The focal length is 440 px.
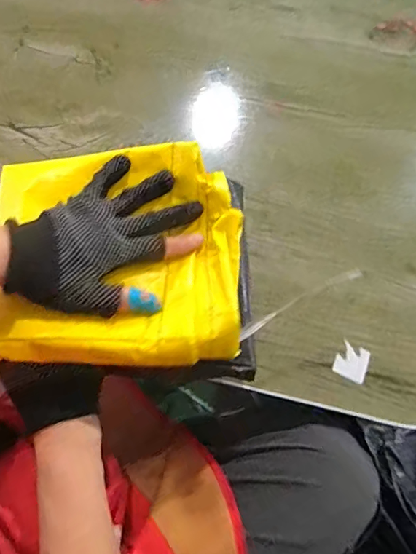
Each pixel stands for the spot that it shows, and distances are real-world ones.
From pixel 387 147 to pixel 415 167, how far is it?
0.04 metres

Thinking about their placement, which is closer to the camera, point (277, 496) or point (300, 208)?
point (277, 496)

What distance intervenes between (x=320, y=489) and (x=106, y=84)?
1.619 ft

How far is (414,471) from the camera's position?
27.13 inches

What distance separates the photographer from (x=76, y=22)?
0.55 metres

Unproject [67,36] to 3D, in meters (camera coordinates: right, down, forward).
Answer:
(-0.190, -0.325, 0.537)

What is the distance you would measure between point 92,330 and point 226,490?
0.658ft

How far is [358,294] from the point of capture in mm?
471

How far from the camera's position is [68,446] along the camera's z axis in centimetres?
35.6

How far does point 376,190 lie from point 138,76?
12.75 inches

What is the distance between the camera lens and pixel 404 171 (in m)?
0.53

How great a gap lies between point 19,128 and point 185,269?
0.948 ft

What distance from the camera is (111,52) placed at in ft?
1.80

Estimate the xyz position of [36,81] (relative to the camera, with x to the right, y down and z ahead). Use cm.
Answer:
(-22.0, -25.1, 51.3)

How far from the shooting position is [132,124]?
497 mm

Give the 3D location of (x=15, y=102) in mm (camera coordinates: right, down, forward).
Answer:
(-242, -220, 501)

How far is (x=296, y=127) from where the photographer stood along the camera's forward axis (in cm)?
53.4

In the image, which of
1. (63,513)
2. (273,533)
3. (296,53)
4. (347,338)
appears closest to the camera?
(63,513)

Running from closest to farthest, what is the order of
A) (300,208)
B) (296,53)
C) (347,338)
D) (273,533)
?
(273,533), (347,338), (300,208), (296,53)

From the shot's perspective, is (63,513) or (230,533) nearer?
(63,513)

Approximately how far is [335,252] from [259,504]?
0.25 m

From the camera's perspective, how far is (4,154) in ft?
1.53

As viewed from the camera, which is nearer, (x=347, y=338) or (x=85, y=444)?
(x=85, y=444)
